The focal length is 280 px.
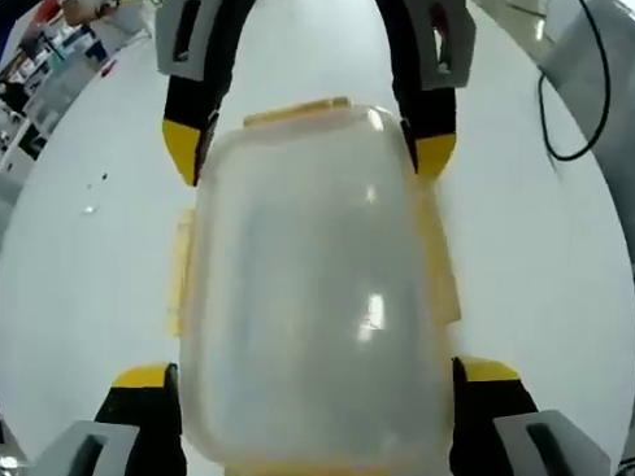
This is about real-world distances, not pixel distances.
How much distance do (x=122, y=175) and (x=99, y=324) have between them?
7.16 inches

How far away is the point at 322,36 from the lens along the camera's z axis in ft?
1.02

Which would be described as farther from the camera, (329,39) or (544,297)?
(329,39)

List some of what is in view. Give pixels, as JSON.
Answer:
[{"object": "black cable", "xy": [607, 81]}, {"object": "white tabletop", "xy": [74, 301]}, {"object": "clear plastic food container", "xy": [311, 314]}]

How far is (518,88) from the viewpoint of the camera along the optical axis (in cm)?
21.5

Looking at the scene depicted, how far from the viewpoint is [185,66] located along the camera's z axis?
91mm

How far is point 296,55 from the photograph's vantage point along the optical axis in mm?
299

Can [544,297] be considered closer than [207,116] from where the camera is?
No

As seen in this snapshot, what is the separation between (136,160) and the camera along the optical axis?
0.28 meters

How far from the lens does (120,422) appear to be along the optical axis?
5.0 centimetres

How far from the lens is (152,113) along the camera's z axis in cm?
32.0

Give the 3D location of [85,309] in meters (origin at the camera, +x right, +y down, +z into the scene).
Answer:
(-0.243, 0.075, 0.205)

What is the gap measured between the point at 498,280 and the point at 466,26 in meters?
0.15

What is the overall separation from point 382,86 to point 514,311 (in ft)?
0.77

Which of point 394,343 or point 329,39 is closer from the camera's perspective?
point 394,343

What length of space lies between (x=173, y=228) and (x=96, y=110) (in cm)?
50.9

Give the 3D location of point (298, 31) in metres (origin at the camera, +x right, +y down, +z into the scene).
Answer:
(-0.029, -0.314, 0.334)

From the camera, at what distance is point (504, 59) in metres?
0.24
